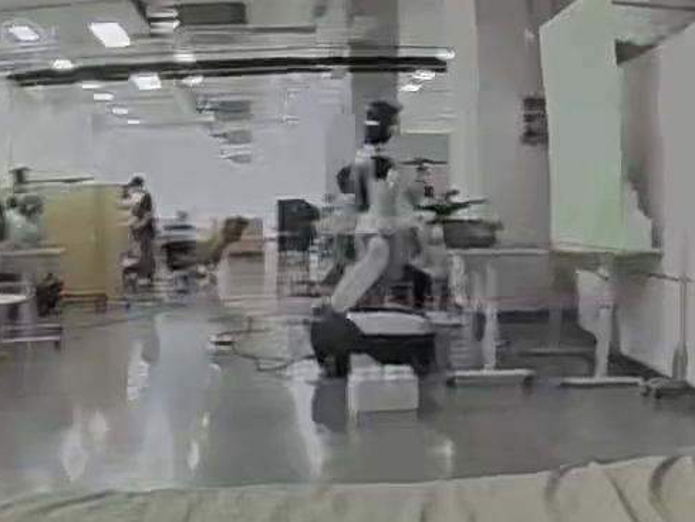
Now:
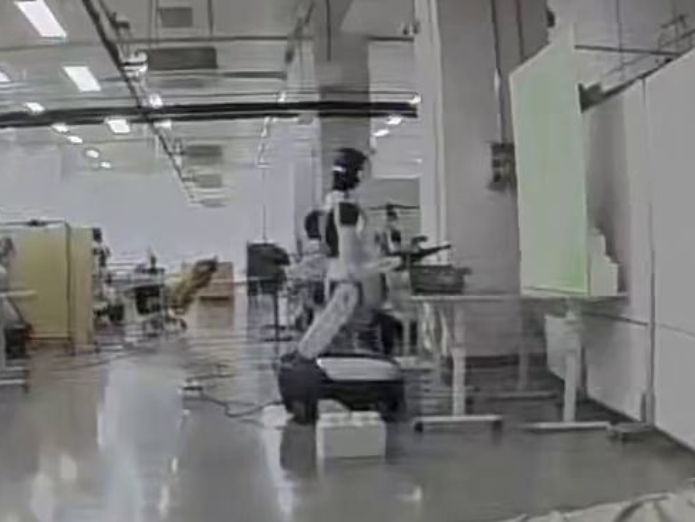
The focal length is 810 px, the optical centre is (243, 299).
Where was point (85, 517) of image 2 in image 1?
[117, 471]
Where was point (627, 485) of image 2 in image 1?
[662, 440]
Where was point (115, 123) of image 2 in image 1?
[144, 79]
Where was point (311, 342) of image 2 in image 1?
[343, 296]
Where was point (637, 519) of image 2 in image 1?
[676, 472]
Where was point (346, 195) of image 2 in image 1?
[378, 149]
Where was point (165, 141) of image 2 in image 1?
[194, 97]
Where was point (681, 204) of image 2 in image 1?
out of view
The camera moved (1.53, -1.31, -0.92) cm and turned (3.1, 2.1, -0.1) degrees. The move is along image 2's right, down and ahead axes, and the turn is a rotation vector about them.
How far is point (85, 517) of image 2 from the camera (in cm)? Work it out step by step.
In image 1: (117, 471)
Lens distortion: too large to triangulate
Estimated depth ≈ 308.1 cm
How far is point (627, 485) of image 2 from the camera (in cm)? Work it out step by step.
In image 1: (662, 440)
Lens distortion: too large to triangulate
Estimated depth ≈ 298.1 cm
